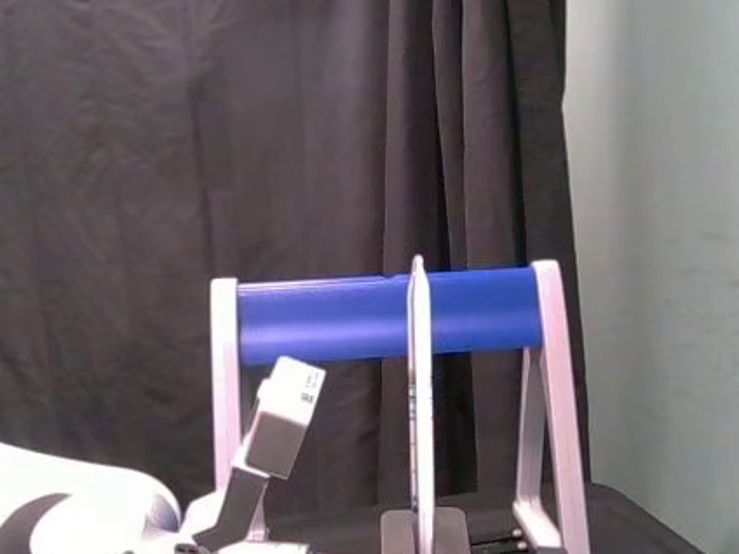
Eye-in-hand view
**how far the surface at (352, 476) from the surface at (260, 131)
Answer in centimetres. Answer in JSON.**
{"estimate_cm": 64.1}

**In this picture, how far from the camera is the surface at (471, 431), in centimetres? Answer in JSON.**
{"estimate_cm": 111.4}

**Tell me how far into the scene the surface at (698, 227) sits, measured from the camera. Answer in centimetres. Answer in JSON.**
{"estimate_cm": 101.7}

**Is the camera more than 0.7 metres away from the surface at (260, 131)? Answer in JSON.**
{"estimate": true}

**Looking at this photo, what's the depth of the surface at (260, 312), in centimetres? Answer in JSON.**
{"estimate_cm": 57.7}

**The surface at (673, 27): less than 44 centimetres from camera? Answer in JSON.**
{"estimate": false}

